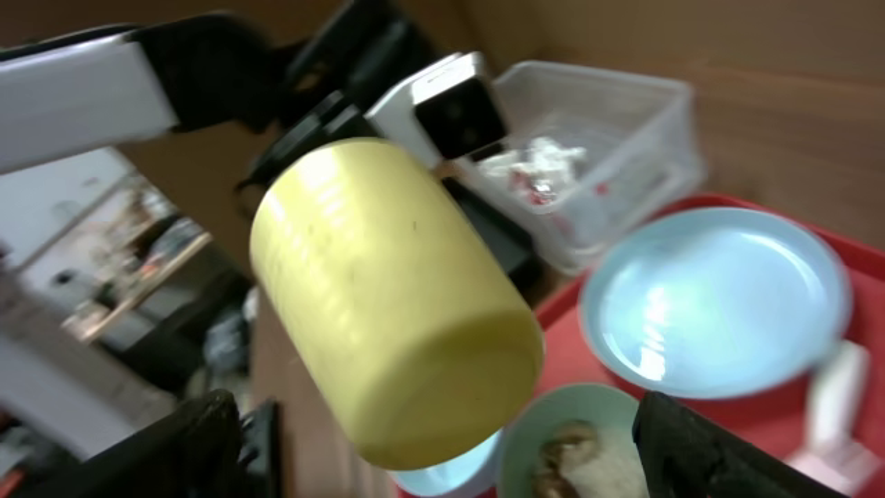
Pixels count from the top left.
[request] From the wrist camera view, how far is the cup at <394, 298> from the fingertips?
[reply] 2.7 centimeters.
